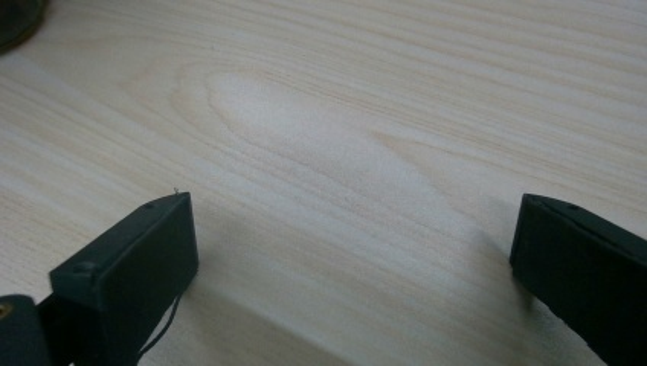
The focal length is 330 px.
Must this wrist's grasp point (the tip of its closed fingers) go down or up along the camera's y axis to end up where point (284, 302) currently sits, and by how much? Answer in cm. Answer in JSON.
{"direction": "down", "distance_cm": 2.7}

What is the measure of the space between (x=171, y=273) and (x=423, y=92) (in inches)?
4.19

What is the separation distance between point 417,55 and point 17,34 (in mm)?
170

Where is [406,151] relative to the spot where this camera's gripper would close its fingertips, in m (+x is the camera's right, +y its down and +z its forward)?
(0.020, -0.017, 0.003)

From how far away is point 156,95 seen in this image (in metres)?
0.128

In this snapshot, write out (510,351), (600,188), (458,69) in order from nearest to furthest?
(510,351)
(600,188)
(458,69)

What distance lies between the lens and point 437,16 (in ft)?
0.487

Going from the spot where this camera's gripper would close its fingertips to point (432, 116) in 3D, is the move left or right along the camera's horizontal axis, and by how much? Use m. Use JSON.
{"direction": "right", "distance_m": 0.032}

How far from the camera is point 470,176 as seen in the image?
0.365 ft

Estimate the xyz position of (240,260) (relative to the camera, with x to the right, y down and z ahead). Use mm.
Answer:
(-25, 23, 99)

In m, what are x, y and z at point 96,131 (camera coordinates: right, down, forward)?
(-0.083, -0.019, 0.120)

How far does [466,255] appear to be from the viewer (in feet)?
0.325

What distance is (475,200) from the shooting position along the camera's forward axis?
0.351ft

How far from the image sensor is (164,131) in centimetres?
12.0

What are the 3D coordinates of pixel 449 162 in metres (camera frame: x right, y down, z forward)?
(0.043, -0.007, 0.114)

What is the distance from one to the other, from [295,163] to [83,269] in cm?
7.1

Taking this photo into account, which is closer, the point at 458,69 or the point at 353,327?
the point at 353,327

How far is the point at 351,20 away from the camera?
0.147 m

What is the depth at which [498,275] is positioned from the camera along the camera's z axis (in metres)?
0.096

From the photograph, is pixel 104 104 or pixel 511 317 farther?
pixel 104 104

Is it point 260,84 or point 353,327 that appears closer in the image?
point 353,327

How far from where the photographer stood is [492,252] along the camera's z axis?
0.325ft

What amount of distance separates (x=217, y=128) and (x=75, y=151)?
0.164ft

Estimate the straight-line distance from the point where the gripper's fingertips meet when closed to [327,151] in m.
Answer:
0.019

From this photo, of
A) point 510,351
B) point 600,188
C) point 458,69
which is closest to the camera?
point 510,351

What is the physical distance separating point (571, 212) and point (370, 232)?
0.051m

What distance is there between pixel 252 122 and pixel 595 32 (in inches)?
5.98
